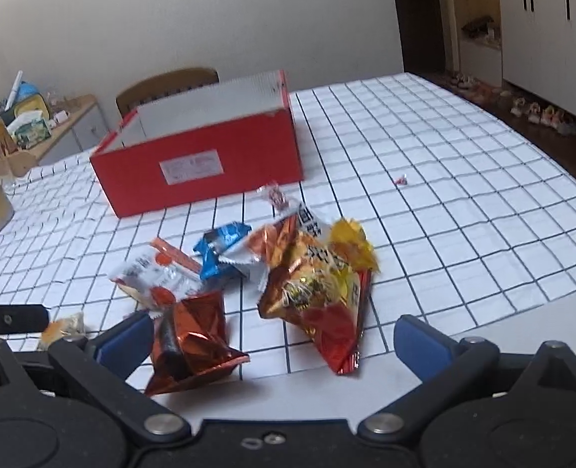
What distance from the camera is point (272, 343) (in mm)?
296

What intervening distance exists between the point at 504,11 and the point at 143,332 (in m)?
2.837

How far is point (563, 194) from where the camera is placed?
0.358m

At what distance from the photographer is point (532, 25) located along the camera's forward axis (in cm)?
171.5

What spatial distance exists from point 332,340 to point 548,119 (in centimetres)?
249.4

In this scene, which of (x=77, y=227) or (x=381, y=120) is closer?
(x=77, y=227)

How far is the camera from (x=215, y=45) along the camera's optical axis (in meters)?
1.280

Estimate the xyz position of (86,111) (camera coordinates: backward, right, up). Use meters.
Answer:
(-1.209, -0.756, 0.460)

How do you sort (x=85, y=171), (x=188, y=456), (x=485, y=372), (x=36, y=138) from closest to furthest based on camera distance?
1. (x=188, y=456)
2. (x=485, y=372)
3. (x=85, y=171)
4. (x=36, y=138)

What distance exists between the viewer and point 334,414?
0.235m

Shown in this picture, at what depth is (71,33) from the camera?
3.685 feet

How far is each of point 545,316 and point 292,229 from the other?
0.224m

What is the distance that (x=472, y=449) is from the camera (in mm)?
47

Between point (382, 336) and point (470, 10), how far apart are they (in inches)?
130.32

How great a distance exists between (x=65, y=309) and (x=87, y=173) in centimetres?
43.0

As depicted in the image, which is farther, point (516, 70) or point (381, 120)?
point (516, 70)

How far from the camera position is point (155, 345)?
254 millimetres

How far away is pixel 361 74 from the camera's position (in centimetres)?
143.1

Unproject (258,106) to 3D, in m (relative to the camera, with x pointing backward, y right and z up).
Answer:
(-0.624, -0.050, 0.221)

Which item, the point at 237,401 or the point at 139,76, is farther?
the point at 139,76

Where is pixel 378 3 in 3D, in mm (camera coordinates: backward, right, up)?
(-1256, 369, 917)

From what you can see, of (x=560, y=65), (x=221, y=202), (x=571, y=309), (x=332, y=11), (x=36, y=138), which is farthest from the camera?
(x=560, y=65)

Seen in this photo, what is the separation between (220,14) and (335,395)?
1.372m
